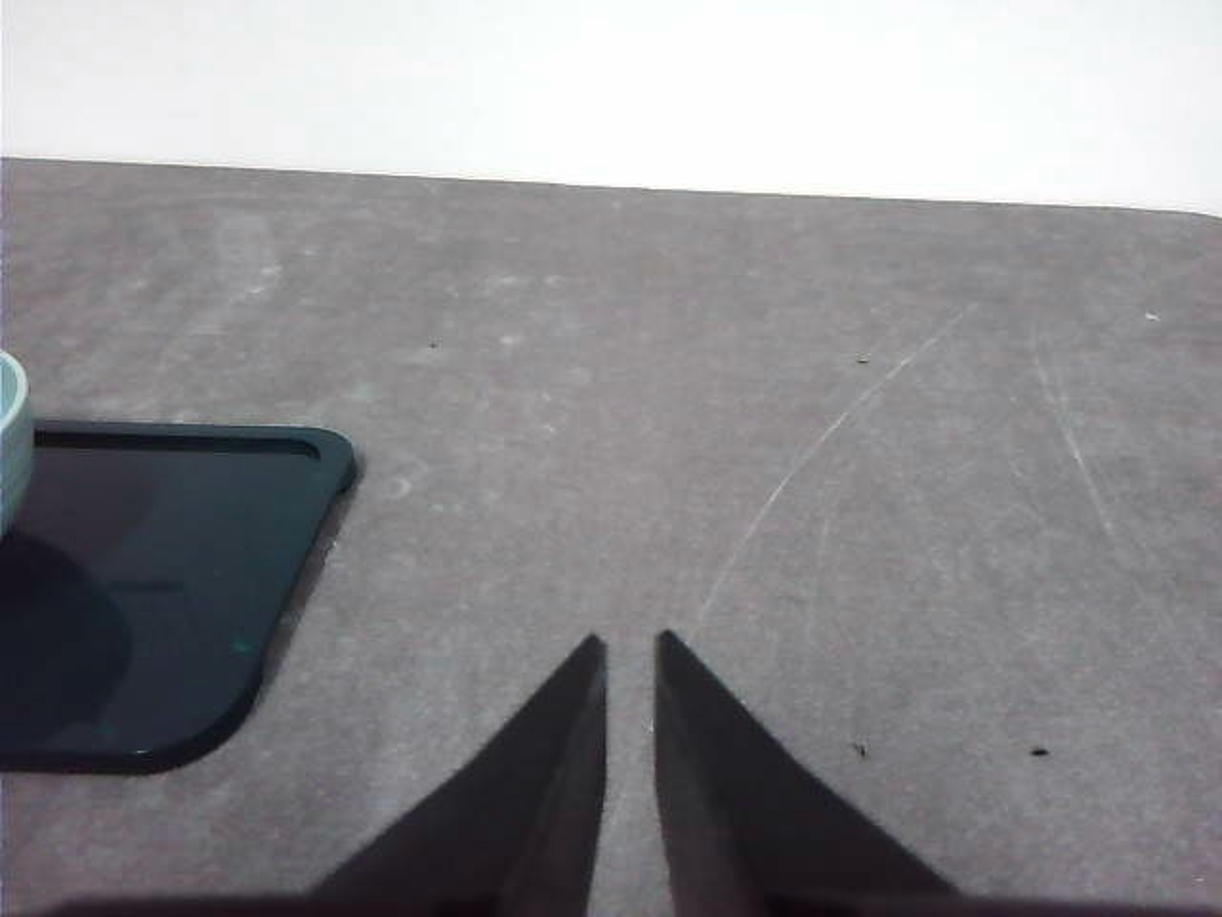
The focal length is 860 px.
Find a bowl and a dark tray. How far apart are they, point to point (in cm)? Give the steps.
Bowl: pixel (14, 390), depth ~ 28.4 cm
Dark tray: pixel (155, 553), depth ~ 30.0 cm
Offset in the image plane ~ 6.7 cm
Depth offset = 30.0 - 28.4 = 1.6 cm
Distance = sqrt(offset in the image plane**2 + depth offset**2) = sqrt(6.7**2 + 1.6**2) = 6.9 cm
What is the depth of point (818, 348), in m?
0.47
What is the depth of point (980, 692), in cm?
27.2
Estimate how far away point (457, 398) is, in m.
0.41
